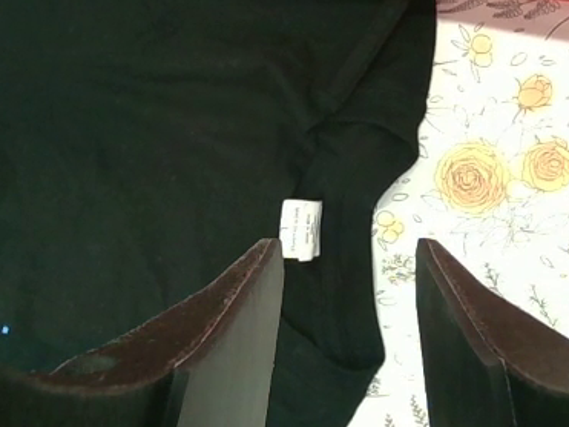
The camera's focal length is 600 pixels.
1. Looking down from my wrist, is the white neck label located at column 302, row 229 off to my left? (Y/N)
Y
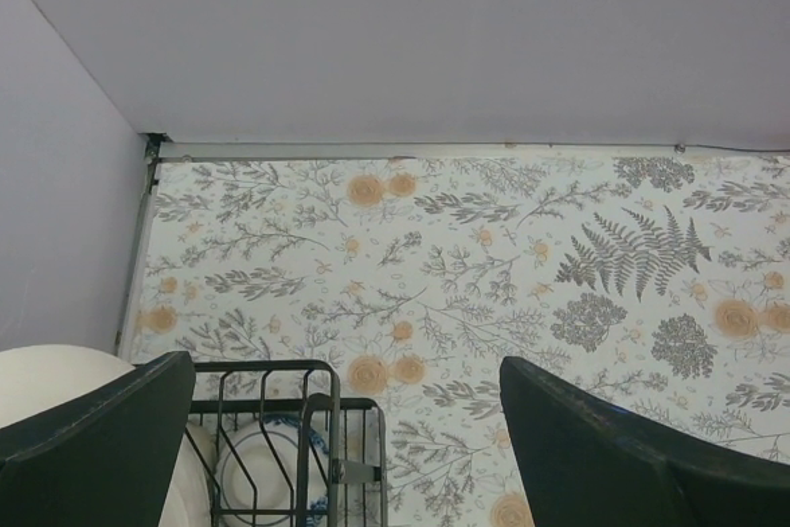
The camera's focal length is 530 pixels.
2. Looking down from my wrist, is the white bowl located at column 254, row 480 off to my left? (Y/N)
Y
